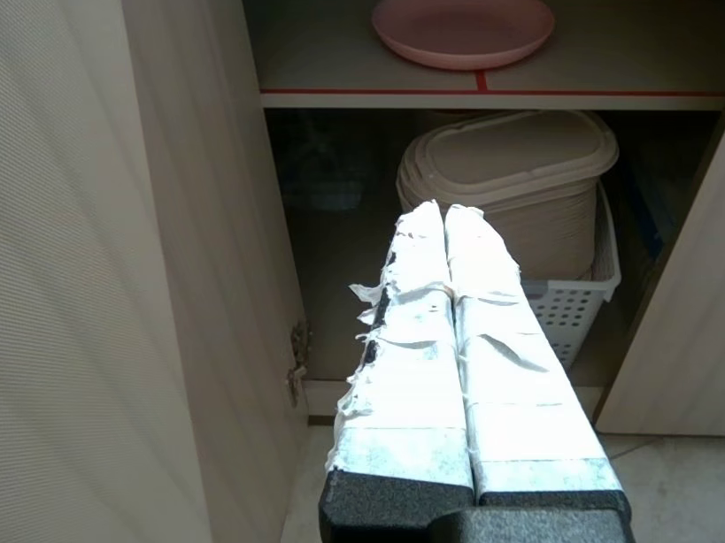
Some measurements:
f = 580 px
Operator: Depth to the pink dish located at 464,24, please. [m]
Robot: 0.640 m.
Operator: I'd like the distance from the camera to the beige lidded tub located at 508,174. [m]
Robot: 0.602 m.
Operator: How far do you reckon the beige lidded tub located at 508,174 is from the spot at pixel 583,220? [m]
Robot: 0.121 m.
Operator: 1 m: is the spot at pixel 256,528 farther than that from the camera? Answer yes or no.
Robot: No.
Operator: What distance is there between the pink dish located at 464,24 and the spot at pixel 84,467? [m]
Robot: 0.572 m.
